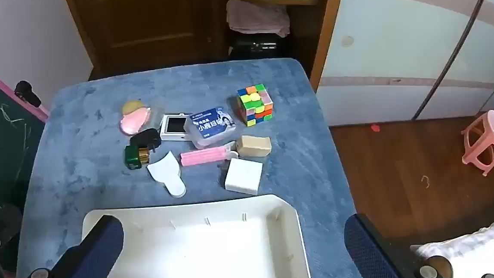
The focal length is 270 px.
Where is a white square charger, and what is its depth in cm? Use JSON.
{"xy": [242, 176], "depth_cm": 43.8}
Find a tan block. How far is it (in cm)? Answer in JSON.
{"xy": [254, 146], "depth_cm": 45.8}
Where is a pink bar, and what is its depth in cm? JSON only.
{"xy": [203, 157], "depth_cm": 47.1}
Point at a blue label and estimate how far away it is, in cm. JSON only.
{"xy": [211, 127], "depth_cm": 47.2}
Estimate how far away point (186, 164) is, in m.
0.471
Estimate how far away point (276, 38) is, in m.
1.132
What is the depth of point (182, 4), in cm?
131.7
